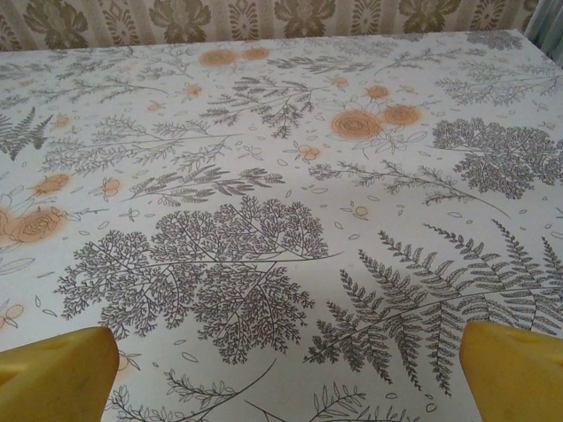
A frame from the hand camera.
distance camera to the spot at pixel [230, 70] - 35.1 cm
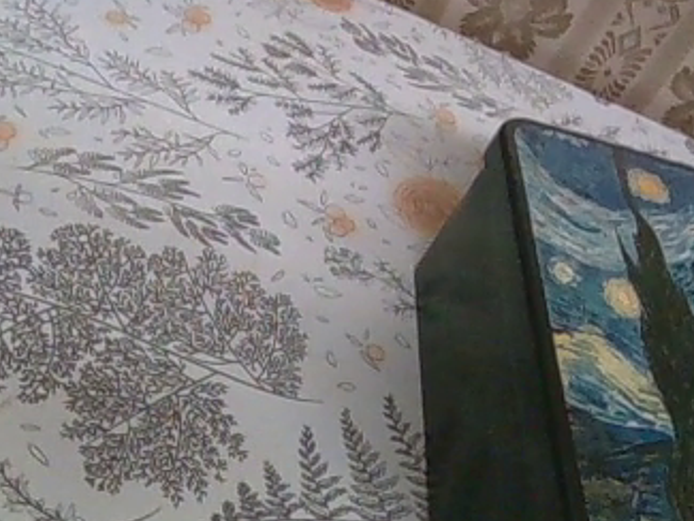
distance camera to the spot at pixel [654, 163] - 32.4 cm
